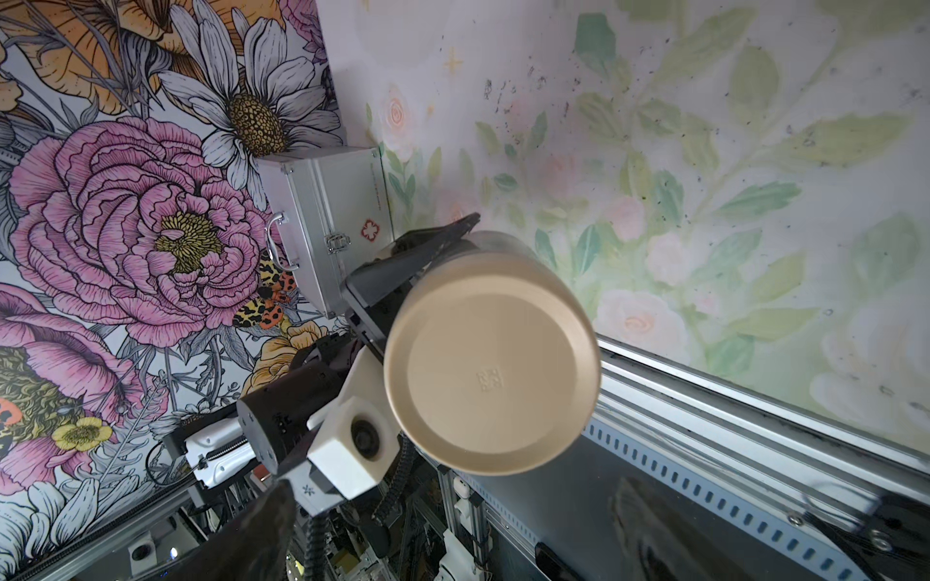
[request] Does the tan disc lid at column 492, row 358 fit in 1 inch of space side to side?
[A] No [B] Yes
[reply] [A] No
